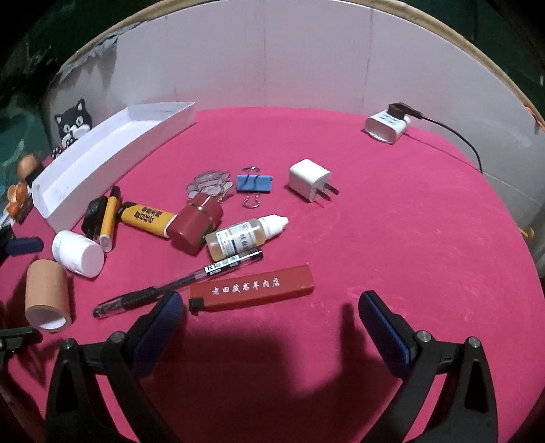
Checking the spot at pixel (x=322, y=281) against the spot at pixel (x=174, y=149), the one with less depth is the spot at pixel (x=322, y=281).
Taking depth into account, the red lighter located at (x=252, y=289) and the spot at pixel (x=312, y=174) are 10.9 centimetres apart.
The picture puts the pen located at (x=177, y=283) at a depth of 13.5 centimetres.
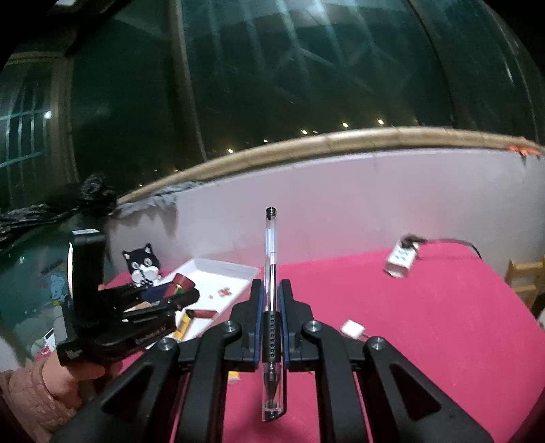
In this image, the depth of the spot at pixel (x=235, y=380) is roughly 25.3 centimetres.
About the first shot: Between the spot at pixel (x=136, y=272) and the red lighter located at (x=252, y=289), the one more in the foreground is the red lighter located at (x=252, y=289).
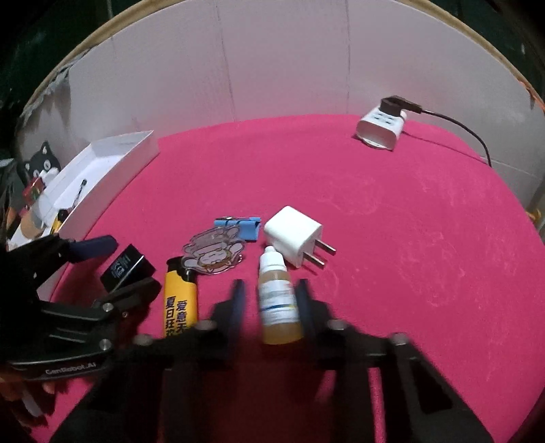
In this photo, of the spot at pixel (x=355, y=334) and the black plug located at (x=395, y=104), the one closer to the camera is the spot at pixel (x=355, y=334).
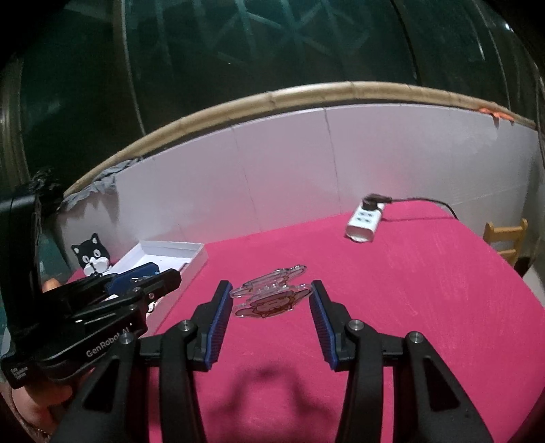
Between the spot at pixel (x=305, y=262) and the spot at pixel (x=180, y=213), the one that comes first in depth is the spot at pixel (x=305, y=262).
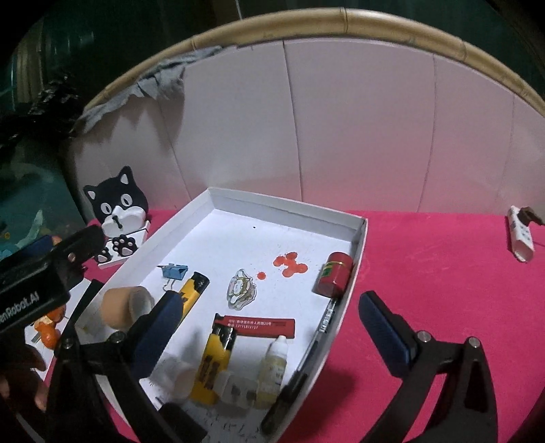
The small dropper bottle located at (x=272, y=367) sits 14.1 centimetres from the camera.
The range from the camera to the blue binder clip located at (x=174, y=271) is 24.5 centimetres.
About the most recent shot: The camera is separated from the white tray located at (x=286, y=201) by 27.7 centimetres.
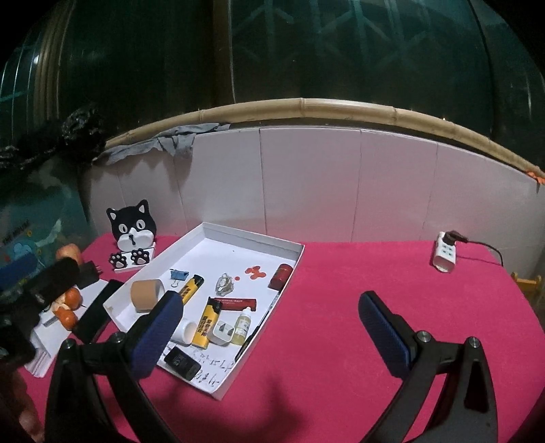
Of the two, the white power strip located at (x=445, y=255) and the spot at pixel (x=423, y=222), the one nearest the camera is the white power strip located at (x=445, y=255).
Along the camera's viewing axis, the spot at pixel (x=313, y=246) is 45.7 centimetres out.
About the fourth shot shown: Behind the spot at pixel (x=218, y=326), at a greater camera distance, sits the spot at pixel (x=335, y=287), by 21.2 centimetres.
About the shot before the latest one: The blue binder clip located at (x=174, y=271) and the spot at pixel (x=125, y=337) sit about 19.5 centimetres from each other.
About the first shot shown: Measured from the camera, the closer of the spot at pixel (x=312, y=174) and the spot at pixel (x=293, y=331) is the spot at pixel (x=293, y=331).
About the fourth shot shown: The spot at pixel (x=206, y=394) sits 18.5 centimetres from the camera.
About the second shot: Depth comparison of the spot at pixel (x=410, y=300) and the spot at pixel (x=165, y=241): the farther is the spot at pixel (x=165, y=241).
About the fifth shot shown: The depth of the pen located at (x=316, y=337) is 17.1 centimetres.
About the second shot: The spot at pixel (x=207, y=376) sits 5.3 centimetres from the camera.
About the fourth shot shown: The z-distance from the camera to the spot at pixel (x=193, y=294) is 35.4 centimetres.
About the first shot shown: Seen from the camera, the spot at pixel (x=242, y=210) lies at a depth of 18.6 centimetres.
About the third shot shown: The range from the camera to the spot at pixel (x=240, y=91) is 28.3 centimetres.
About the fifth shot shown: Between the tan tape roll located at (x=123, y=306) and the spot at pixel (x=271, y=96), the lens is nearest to the tan tape roll located at (x=123, y=306).
